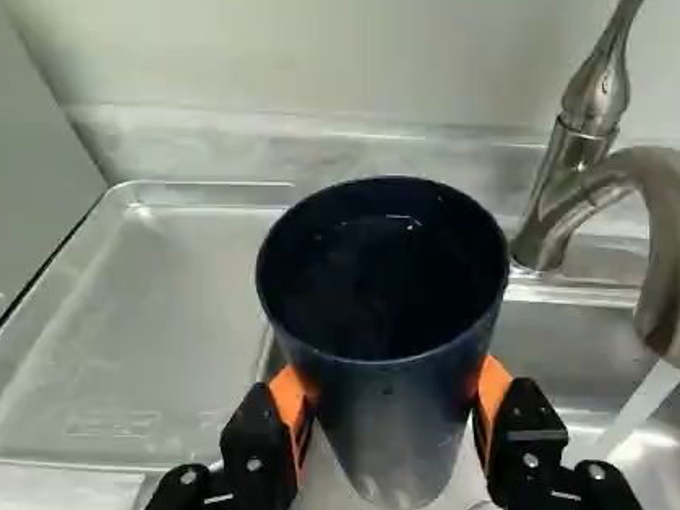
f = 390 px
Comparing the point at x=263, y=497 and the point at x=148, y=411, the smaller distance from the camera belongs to the point at x=263, y=497.
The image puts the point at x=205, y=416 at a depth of 306 mm.
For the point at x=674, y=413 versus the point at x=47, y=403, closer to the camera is the point at x=47, y=403.
